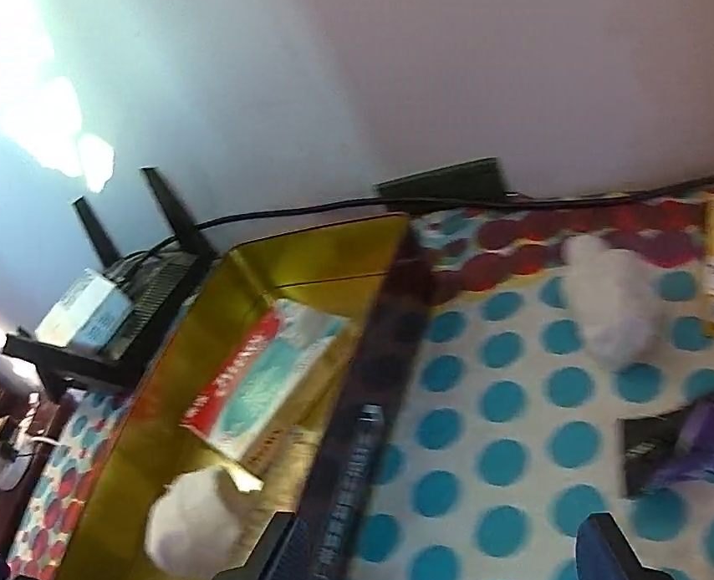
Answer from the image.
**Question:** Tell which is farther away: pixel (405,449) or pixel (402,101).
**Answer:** Pixel (402,101) is deeper.

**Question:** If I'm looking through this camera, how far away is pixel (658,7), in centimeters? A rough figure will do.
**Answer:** Close to 24 centimetres.

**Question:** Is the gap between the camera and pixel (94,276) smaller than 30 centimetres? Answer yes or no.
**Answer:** no

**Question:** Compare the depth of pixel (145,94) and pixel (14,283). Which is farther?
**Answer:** The farther one is pixel (14,283).

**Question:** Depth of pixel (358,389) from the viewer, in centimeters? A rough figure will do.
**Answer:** Looks like 23 centimetres.

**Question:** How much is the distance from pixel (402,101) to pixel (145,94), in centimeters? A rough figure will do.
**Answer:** The distance is about 22 centimetres.

